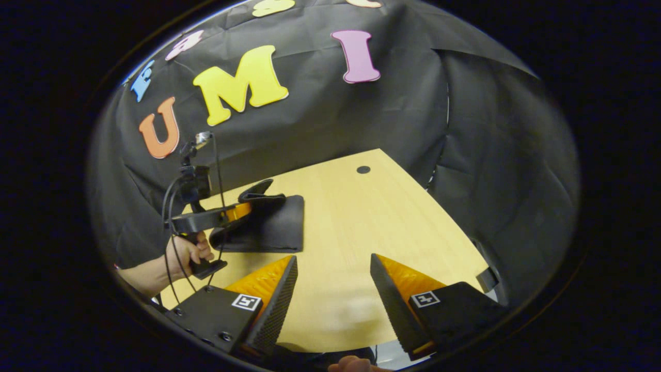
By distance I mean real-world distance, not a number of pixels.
I'd like to know the distance between the spot at (233, 121) and the spot at (283, 310). Roughly 70.5 centimetres.
How far away does the spot at (362, 94) sit from the point where this was shot? Roughly 55.9 centimetres.
how far away is the spot at (314, 234) from the camera in this shot Roughly 40.5 centimetres.
the depth at the spot at (276, 117)? Roughly 56.4 centimetres.
